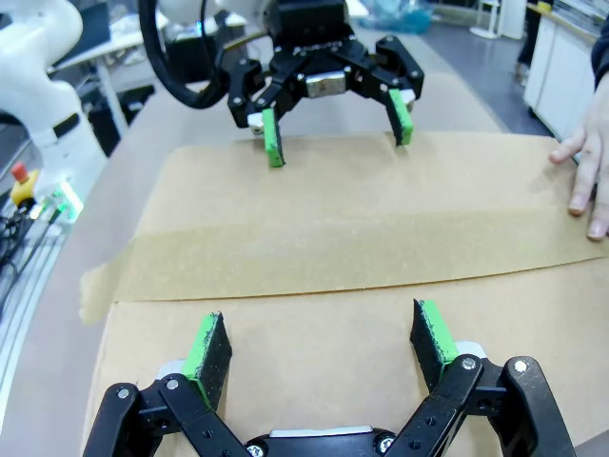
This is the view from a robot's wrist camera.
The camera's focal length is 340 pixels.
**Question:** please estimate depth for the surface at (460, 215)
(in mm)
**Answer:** 201 mm, roughly.

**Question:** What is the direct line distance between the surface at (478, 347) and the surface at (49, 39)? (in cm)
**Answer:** I'd say 62.7 cm.

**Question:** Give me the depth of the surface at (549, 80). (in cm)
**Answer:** It's about 169.1 cm away.

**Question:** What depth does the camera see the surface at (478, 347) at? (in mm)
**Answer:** 103 mm.

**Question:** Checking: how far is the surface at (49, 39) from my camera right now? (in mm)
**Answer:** It's 366 mm away.

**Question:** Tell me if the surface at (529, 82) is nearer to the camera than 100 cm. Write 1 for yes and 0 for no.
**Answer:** 0

